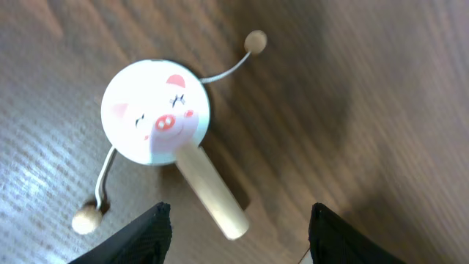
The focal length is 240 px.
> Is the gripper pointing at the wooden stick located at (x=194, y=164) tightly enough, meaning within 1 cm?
No
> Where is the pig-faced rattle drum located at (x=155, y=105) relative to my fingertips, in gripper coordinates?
Left: 38 mm / up: 33 mm / forward: 38 mm
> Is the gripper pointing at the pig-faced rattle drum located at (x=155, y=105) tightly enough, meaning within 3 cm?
No
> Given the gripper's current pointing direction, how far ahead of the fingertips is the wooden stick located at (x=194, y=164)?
Approx. 32 mm
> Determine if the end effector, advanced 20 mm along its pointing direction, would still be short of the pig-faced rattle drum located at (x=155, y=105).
Yes
